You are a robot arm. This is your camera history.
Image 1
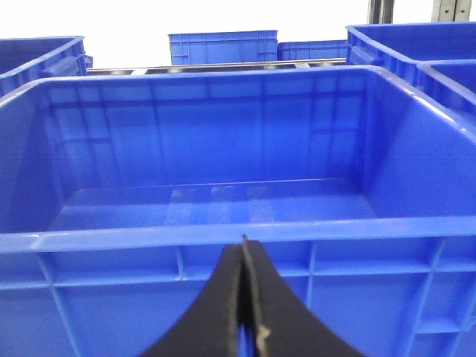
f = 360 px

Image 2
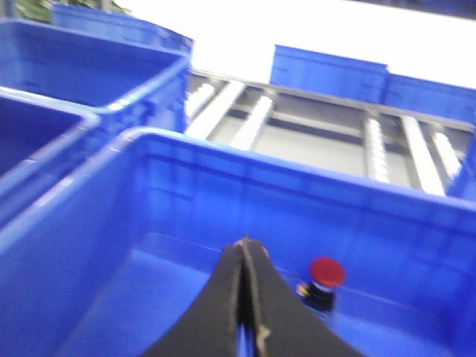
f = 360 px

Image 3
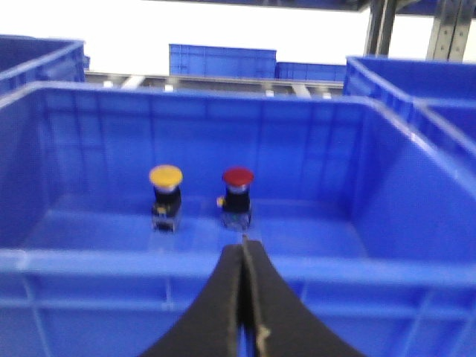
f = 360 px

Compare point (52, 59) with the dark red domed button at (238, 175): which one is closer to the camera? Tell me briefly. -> It looks like the dark red domed button at (238, 175) is nearer.
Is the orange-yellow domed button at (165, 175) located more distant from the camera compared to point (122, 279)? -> yes
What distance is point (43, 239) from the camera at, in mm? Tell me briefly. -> Approximately 408 millimetres.
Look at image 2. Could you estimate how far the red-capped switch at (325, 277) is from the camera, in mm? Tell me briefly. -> 374 millimetres, roughly.
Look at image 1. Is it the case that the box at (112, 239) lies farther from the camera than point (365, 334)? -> no
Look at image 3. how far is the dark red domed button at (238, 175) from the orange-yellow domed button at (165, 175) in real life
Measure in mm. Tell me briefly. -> About 84 millimetres.
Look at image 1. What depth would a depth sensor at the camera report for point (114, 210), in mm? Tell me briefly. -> I'd say 457 millimetres.
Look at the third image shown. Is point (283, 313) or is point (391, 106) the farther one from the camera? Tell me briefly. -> Point (391, 106) is farther.
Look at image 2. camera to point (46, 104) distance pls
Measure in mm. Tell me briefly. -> Somewhere near 438 millimetres.
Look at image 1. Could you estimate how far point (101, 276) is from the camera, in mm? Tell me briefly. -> 184 millimetres, roughly.
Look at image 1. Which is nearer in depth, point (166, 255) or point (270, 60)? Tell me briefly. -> Going with point (166, 255).
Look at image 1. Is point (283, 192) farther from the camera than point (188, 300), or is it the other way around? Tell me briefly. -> Farther: point (283, 192)
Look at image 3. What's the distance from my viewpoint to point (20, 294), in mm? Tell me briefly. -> 177 millimetres, roughly.
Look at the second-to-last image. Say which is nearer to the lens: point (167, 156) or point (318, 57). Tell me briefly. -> Point (167, 156) is nearer.
